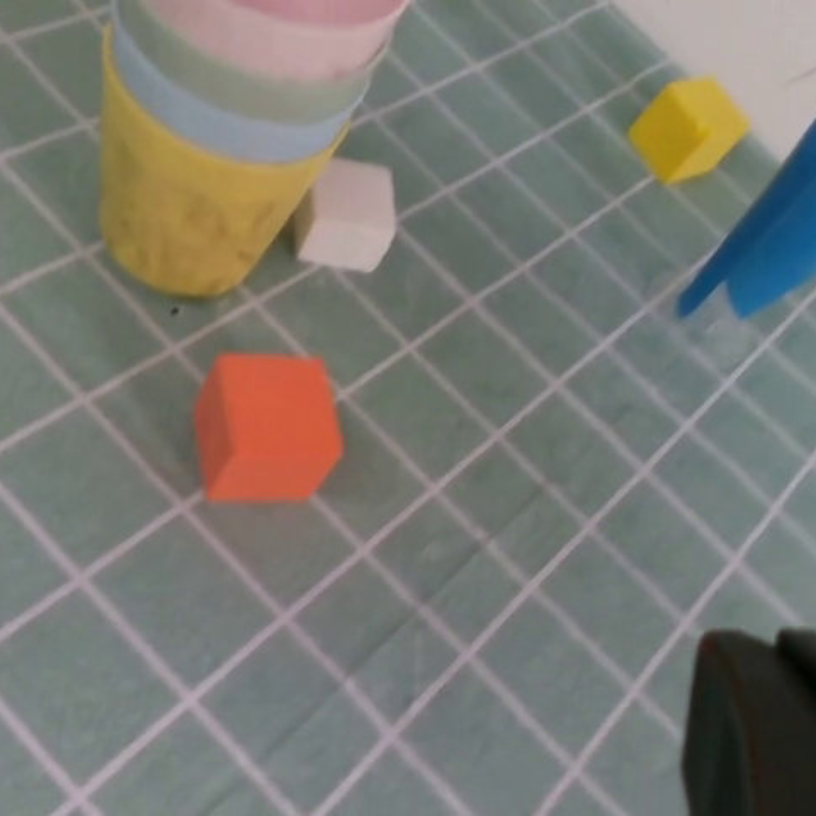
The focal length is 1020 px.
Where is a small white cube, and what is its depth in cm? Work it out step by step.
Position in the image: (349, 215)
Edges: (335, 267), (355, 161)
Apparent size = sqrt((355 - 335)**2 + (267 - 161)**2) = 108 px
Physical size ~ 4.1 cm
Depth = focal length * physical size / apparent size = 1020 * 4.1 / 108 = 38.7 cm
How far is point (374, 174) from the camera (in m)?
0.402
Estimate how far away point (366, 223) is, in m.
0.387
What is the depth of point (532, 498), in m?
0.384
